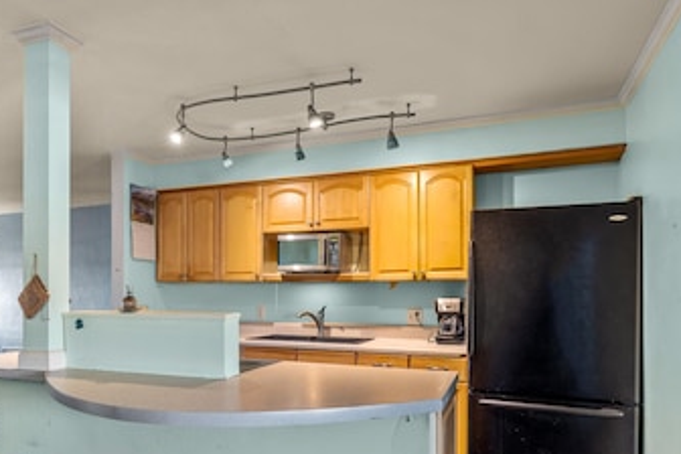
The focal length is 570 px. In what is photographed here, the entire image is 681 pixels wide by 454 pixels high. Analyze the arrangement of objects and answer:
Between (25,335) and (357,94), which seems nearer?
(25,335)

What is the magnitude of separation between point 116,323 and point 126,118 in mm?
1933

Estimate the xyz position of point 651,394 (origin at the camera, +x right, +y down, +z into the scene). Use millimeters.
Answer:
(1488, 839, 2997)

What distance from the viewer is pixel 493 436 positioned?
10.8ft

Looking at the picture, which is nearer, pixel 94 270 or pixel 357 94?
pixel 357 94

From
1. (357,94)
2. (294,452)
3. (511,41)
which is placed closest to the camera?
(294,452)

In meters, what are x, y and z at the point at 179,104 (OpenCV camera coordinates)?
(-1.02, -0.75, 3.55)

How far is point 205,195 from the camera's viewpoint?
4.64 metres

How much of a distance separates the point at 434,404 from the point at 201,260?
10.7 feet

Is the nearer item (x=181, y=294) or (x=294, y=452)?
(x=294, y=452)

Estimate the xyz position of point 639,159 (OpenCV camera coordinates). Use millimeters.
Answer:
(1549, -328, 3431)

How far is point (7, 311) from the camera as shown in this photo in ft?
24.3

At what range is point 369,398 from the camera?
165cm

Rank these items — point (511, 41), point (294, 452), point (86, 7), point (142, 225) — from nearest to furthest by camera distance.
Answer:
point (294, 452) → point (86, 7) → point (511, 41) → point (142, 225)

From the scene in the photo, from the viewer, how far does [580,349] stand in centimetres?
321

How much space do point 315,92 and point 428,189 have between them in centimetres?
110

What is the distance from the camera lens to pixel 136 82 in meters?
3.16

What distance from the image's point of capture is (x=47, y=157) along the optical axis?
8.03 feet

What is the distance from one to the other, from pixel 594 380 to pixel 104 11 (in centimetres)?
298

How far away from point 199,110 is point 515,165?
211 centimetres

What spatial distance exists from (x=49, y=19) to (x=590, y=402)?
10.6ft

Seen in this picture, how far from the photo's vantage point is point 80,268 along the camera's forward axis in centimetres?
697

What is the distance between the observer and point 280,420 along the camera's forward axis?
1.40 m
